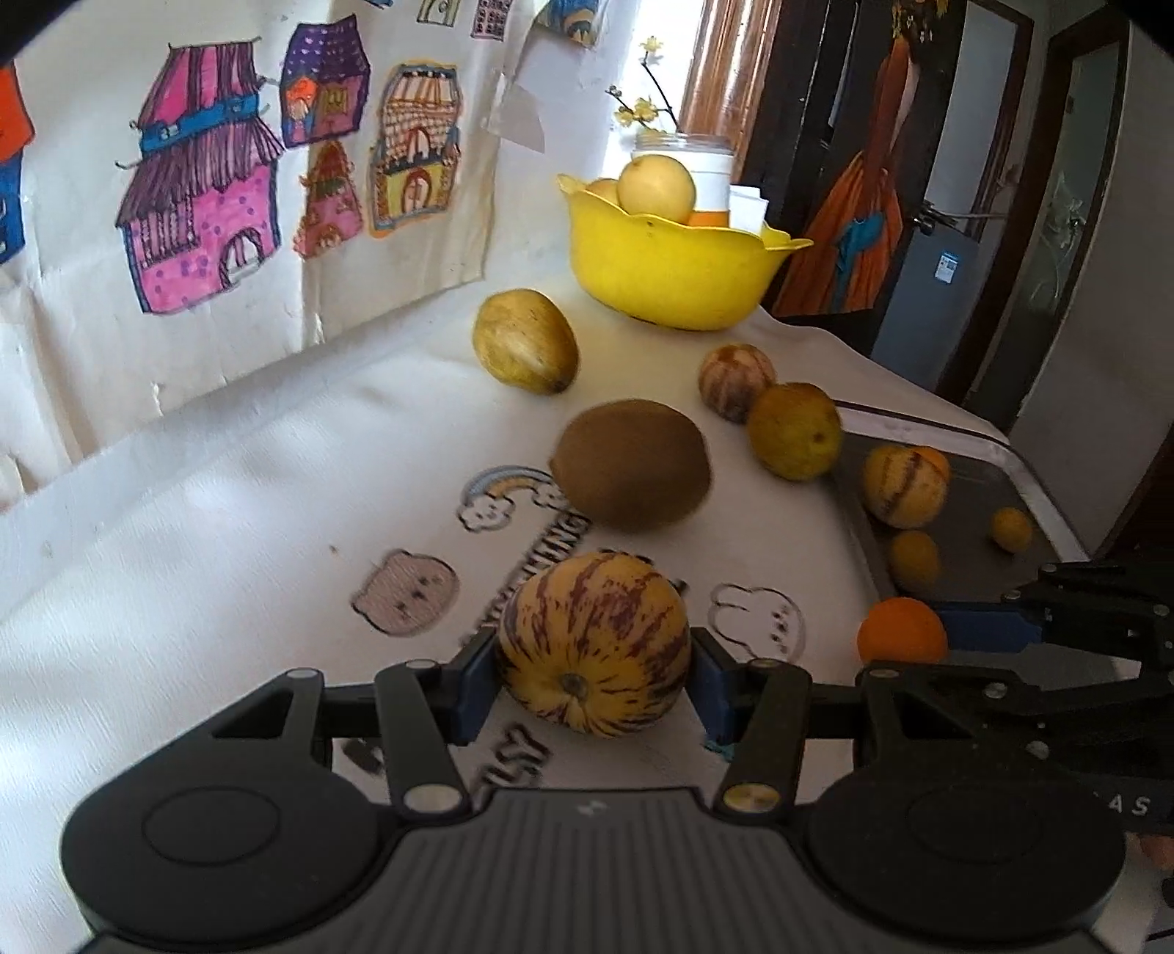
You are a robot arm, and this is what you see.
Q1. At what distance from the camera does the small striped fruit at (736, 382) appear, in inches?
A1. Approx. 12.0 in.

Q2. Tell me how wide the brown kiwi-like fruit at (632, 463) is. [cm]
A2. Approx. 6.1 cm.

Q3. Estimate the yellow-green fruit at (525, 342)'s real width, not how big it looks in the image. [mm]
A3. Approx. 63 mm.

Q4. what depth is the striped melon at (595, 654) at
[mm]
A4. Approx. 122 mm.

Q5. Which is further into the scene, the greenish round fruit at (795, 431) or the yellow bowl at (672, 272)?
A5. The yellow bowl.

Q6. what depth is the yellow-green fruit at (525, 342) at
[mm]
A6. Approx. 275 mm.

